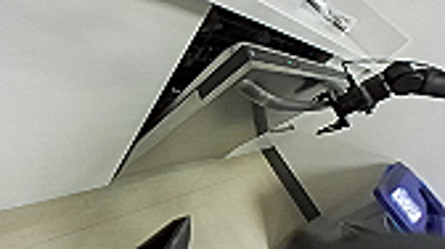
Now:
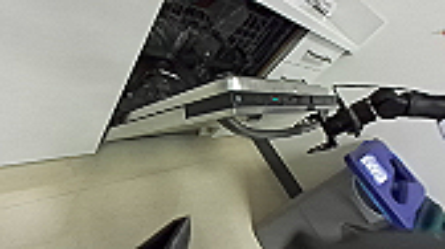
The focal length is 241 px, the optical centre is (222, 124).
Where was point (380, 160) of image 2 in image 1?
[411, 194]
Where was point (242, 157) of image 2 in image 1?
[254, 175]
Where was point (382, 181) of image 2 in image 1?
[416, 219]
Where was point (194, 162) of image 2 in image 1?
[207, 185]
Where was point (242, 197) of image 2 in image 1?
[257, 220]
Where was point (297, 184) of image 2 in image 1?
[313, 204]
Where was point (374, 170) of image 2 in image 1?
[407, 207]
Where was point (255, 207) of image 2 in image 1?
[270, 231]
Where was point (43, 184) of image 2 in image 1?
[54, 221]
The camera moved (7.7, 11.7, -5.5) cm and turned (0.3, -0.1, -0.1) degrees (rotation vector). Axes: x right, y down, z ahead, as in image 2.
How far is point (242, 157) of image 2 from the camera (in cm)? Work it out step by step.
In image 1: (254, 175)
Lens distortion: small
Corrected for the turn = (254, 175) rotated by (-0.3, 0.1, 0.1) degrees = (254, 176)
Parallax in y = 176 - 157 = 19 px
Pixels from centre = 176 - 124 = 52 px
Depth = (focal length * move down - pixels from centre * move ahead) / parallax = (241 * 11.7 - 52 * (-5.5)) / 19 = (2819.7 - (-286)) / 19 = 3105.7 / 19 = 163.5 cm
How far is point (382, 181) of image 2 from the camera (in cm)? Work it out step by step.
In image 1: (416, 219)
Lens distortion: small
Corrected for the turn = (416, 219) rotated by (-0.3, 0.1, 0.1) degrees = (417, 221)
Parallax in y = 221 - 181 = 40 px
Pixels from centre = 221 - 124 = 97 px
Depth = (focal length * move down - pixels from centre * move ahead) / parallax = (241 * 11.7 - 97 * (-5.5)) / 40 = (2819.7 - (-533.5)) / 40 = 3353.2 / 40 = 83.8 cm
